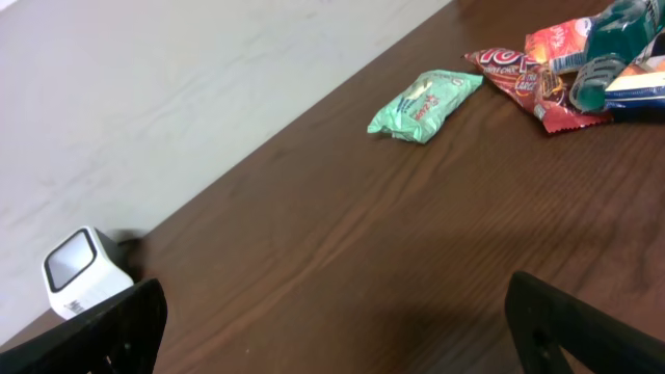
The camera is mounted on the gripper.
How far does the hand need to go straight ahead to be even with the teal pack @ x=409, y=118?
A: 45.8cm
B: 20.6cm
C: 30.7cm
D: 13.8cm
C
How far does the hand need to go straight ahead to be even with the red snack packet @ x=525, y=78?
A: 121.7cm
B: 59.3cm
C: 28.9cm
C
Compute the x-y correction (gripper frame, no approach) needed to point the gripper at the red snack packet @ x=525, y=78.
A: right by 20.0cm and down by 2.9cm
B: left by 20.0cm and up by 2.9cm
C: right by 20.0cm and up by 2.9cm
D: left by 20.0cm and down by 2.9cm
C
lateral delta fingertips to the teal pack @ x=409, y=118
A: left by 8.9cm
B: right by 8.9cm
B
